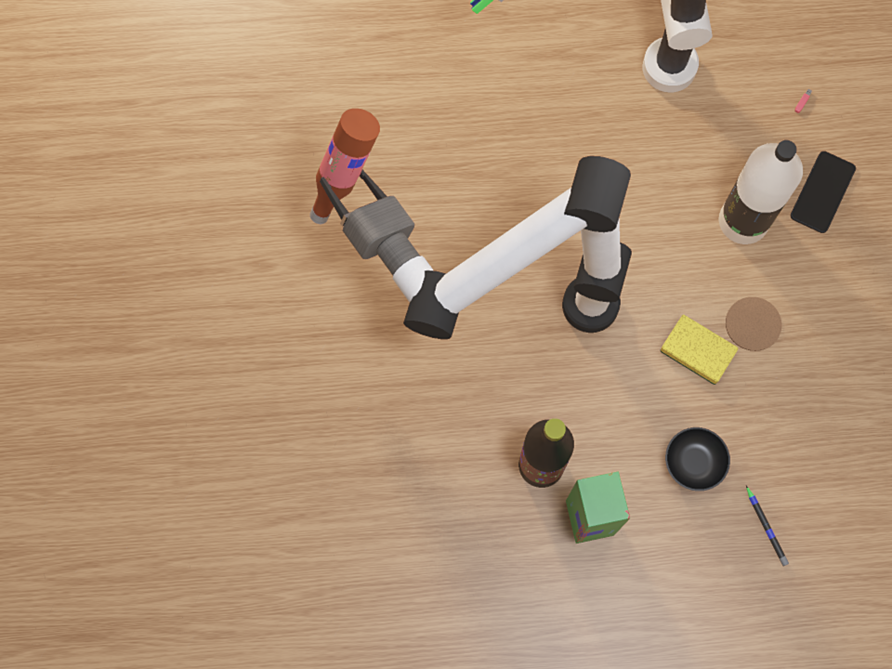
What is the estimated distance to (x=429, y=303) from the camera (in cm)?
195.5

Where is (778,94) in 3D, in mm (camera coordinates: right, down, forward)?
(594, -429, 2426)

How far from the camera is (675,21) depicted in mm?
2230

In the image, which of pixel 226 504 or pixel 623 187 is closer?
pixel 623 187

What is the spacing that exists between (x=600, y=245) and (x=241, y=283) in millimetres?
690

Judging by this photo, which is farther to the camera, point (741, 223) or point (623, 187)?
point (741, 223)

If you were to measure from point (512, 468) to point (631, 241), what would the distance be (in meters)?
0.451

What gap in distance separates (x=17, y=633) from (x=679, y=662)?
3.479 ft

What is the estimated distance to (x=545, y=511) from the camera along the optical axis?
222.7 cm

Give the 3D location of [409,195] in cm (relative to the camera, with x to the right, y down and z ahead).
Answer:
(-6.4, -24.3, 237.6)

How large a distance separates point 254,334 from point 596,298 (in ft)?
1.939

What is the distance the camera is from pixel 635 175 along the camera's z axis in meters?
2.385

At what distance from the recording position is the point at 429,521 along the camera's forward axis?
2.223 m

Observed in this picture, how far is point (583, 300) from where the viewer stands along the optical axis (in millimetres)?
2226

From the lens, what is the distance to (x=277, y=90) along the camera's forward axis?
7.973 feet

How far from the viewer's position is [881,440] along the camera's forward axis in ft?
7.406
